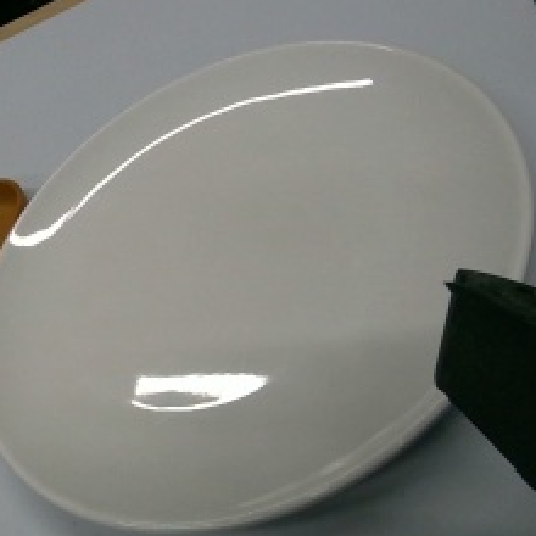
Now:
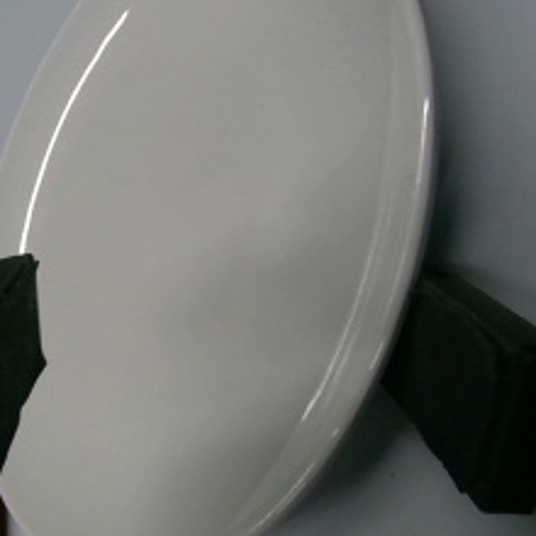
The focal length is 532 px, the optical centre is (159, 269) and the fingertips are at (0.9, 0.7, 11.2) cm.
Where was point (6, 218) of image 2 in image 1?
[52, 199]
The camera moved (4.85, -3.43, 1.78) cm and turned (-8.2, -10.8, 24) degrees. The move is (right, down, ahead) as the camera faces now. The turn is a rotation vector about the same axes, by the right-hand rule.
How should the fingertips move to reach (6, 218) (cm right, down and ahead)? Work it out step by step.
Match in image 1: (52, 199)
Lens distortion: small
Corrected for the turn = (52, 199) rotated by (8.2, 10.8, -24) degrees = (115, 154)
Shift in x = 115 - 6 = 109 px
Pixels from centre = 115 - 159 = -44 px
Depth = (focal length * move right - pixels from centre * move ahead) / shift = (532 * 4.85 - (-44) * 1.78) / 109 = (2580.2 - (-78.32)) / 109 = 2658.52 / 109 = 24.4 cm
Right of the camera = (x - centre x) * depth / focal length = (6 - 159) * 24.4 / 532 = -7.0 cm
Down from the camera = (y - centre y) * depth / focal length = (218 - 269) * 24.4 / 532 = -2.3 cm
Offset = (right, down, depth) - fingertips = (-7.0, -2.3, 24.4) - (0.9, 0.7, 11.2) = (-7.9, -3.0, 13.2) cm
Would closing now pinch that exact spot? no
